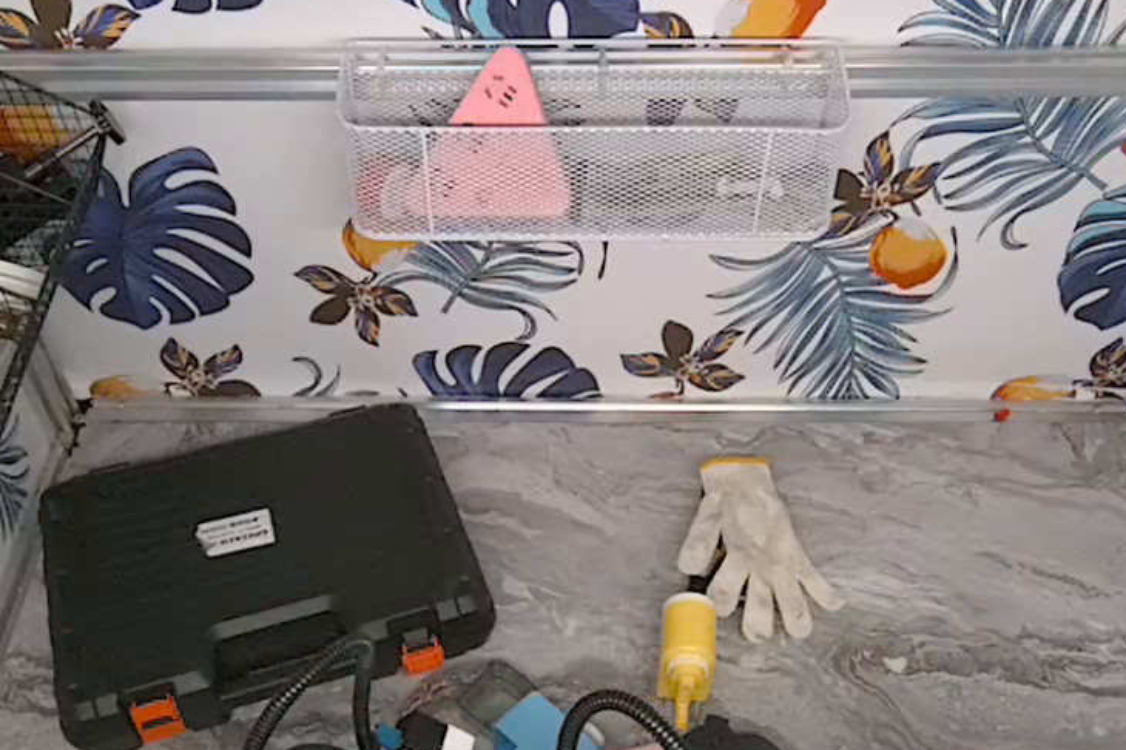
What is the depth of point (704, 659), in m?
0.960
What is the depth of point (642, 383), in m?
1.267
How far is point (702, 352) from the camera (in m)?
1.233
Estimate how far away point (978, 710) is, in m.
1.014
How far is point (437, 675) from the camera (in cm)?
102.1
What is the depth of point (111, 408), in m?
1.287
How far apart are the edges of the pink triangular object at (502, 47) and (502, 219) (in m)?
0.132
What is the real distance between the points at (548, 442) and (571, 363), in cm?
9.4
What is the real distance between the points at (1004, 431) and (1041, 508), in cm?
11.7
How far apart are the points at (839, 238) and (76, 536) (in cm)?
76.9
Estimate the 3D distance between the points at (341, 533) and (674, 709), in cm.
33.7
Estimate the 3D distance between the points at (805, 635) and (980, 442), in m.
0.336
